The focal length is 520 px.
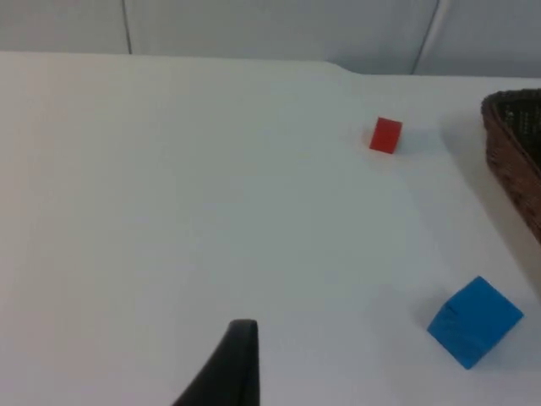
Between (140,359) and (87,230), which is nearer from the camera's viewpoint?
(140,359)

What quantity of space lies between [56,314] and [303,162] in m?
0.300

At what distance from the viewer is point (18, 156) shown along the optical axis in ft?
1.830

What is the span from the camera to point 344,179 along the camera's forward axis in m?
0.581

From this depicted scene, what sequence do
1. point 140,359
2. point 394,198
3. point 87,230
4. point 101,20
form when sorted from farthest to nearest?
point 101,20 > point 394,198 > point 87,230 > point 140,359

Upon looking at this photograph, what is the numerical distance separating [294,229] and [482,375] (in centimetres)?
21.6

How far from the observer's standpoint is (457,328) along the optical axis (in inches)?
17.29

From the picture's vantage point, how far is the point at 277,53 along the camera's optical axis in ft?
2.305

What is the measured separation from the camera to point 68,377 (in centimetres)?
41.7

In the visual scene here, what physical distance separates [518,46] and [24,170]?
0.656 m

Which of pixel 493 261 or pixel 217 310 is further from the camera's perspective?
pixel 493 261

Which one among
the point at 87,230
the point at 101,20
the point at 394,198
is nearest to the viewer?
the point at 87,230

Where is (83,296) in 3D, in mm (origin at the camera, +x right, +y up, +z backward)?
(-169, -75, -463)

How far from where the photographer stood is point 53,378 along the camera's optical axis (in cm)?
41.6

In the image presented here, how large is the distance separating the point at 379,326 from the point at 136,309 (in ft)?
0.717

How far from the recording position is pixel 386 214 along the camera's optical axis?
0.556 metres

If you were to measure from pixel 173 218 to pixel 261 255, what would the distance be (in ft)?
0.323

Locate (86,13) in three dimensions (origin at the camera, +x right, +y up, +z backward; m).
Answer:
(-0.227, 0.241, -0.636)

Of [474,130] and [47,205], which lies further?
[474,130]

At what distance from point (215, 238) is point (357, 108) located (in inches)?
10.66

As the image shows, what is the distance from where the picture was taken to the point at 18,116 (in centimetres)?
59.7

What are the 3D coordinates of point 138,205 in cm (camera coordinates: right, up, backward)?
(-13.9, 0.6, -53.1)

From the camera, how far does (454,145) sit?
63.5 centimetres
